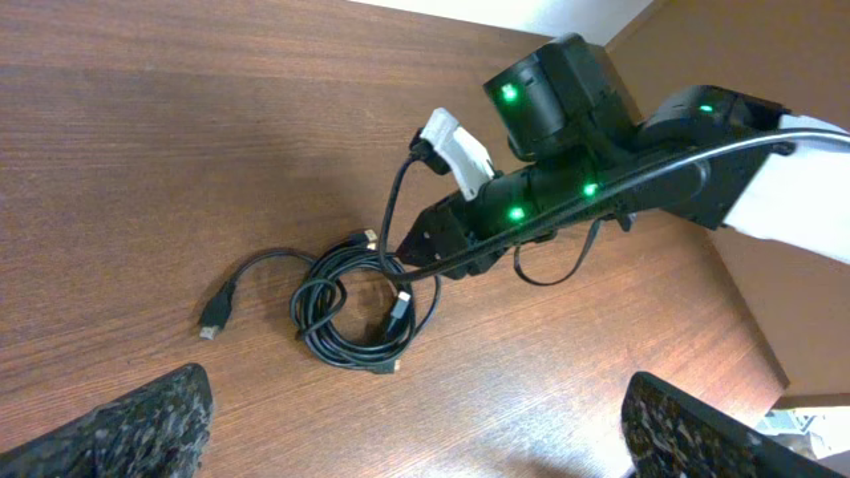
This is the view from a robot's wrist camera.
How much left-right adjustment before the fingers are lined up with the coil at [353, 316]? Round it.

left: 0.07 m

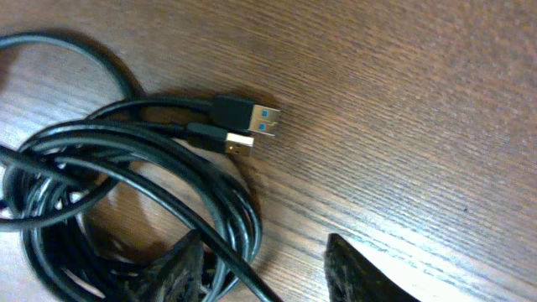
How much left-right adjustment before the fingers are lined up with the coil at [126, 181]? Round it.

left: 0.06 m

